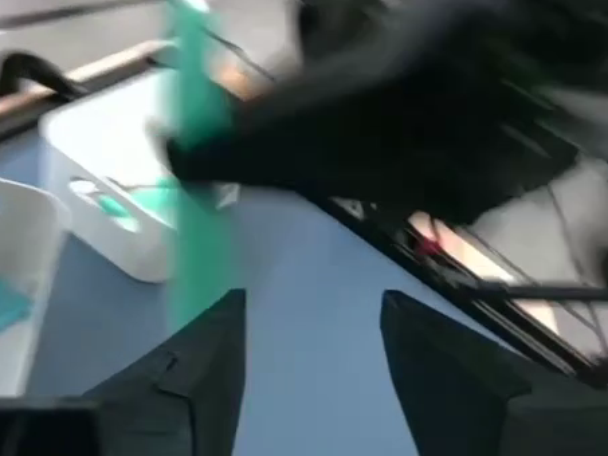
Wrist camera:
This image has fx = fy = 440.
Depth difference? pixel (353, 436) vs. pixel (520, 142). Roughly is fine. -> 11in
Along the viewing direction, how far away is pixel (513, 291)? Roughly is fine. -> 22in
Pixel (591, 79): more than 6in from the lens or not? Reply YES or NO. -> NO
Distance of pixel (299, 339) relative to pixel (591, 79)? Roughly is fine. -> 14in
how far is it pixel (520, 142) to pixel (513, 291)
Roughly is fine. -> 20in
What's the camera depth reading for pixel (399, 385)? Roughly is fine. -> 4in
